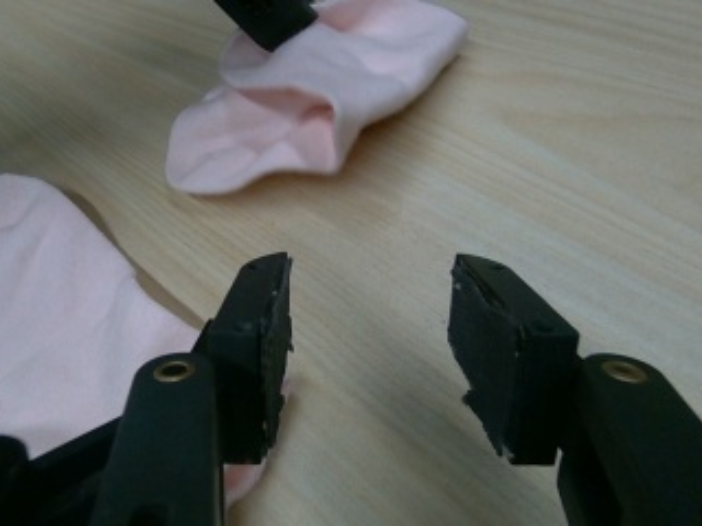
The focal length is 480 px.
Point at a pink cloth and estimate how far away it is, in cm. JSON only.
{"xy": [297, 99], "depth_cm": 16.2}
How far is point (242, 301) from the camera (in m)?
0.08
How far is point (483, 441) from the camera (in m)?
0.12
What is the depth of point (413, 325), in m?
0.14
